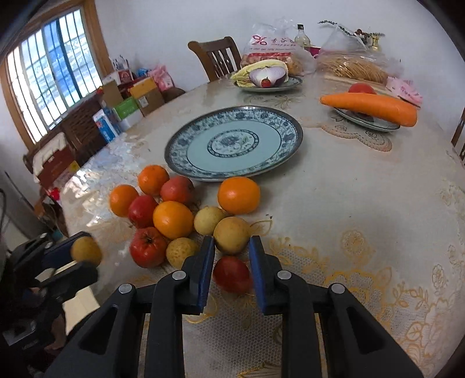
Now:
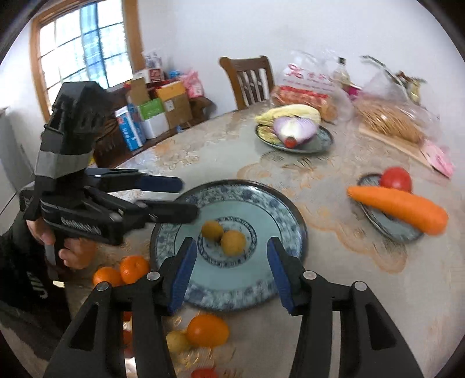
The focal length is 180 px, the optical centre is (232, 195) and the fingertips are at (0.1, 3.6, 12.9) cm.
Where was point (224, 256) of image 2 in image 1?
[234, 151]
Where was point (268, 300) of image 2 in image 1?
[282, 165]
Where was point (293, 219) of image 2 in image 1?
[283, 119]
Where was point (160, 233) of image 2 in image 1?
[172, 150]
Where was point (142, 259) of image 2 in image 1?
[159, 166]
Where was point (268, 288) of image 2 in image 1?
[280, 156]
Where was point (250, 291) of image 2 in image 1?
[266, 163]
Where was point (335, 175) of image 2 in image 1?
[309, 100]
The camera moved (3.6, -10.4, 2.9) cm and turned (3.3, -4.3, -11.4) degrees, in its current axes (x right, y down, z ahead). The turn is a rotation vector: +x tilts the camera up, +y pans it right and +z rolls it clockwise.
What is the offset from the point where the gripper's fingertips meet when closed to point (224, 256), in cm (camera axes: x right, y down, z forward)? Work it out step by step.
Same point in image 1: (234, 151)
Lens distortion: small
Without the rotation = (234, 151) rotated by (-3.3, 4.3, 11.4) degrees = (255, 164)
Disparity in y = 164 − 256 = -92 px
Pixels from centre = 164 − 195 = -31 px
Depth = (focal length × move down − pixels from centre × move ahead) ÷ disparity = (180 × (-10.4) − (-31) × 2.9) ÷ (-92) = (-1872 − (-89.9)) ÷ (-92) = -1782.1 ÷ (-92) = 19.4 cm
Right of the camera ≈ -0.9 cm
Down from the camera ≈ 6.9 cm
Offset = (right, down, depth) − fingertips = (-0.9, 6.9, 19.4) − (0.1, 3.6, 12.9) = (-1.0, 3.3, 6.5) cm
Between the fingers? no
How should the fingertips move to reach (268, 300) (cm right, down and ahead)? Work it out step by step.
Same point in image 1: (282, 165)
Lens distortion: too large to triangulate
Depth by eye ≈ 13.3 cm
Right of the camera ≈ 3.1 cm
Down from the camera ≈ 9.0 cm
Offset = (right, down, depth) − fingertips = (3.1, 9.0, 13.3) − (0.1, 3.6, 12.9) = (3.0, 5.4, 0.4) cm
Between the fingers? no
